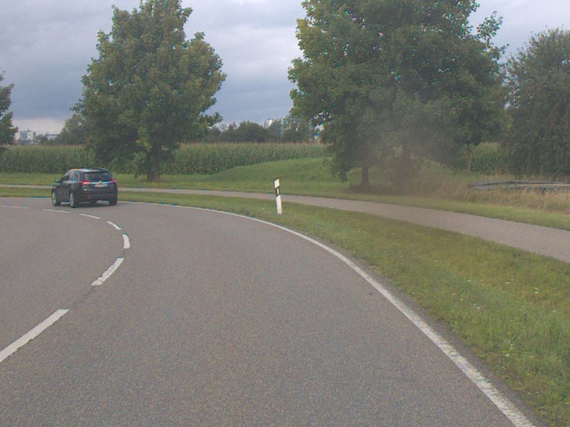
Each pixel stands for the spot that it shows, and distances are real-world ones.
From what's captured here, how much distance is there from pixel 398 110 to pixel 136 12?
24347 millimetres

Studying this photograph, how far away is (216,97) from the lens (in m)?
60.9

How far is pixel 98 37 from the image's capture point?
190 ft

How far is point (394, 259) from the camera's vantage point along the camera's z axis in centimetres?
1408

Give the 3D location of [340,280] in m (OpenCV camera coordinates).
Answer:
(0.72, 0.82, 12.44)

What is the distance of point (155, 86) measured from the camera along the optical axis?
55281mm

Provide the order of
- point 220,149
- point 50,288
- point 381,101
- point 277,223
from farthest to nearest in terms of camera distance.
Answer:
1. point 220,149
2. point 381,101
3. point 277,223
4. point 50,288

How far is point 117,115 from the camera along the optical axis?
5663 cm

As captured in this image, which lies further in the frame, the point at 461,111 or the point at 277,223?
the point at 461,111

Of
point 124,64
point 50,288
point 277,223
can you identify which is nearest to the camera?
point 50,288

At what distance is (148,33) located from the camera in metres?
57.0

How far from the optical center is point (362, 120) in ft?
126

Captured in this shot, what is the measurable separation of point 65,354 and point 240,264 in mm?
6928

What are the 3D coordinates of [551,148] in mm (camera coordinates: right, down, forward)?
(14022, -3250, 50445)

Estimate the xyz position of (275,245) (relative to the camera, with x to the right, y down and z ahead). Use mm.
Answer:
(-164, 542, 17663)

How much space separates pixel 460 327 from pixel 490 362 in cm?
130

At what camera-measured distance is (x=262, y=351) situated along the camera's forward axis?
25.7 feet

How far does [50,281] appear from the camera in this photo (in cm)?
1282

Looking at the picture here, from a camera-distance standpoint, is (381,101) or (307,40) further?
(307,40)

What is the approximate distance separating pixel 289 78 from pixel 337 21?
12.5ft

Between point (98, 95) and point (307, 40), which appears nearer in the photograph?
point (307, 40)

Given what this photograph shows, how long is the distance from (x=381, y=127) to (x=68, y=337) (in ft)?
101

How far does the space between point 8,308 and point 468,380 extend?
5505 millimetres
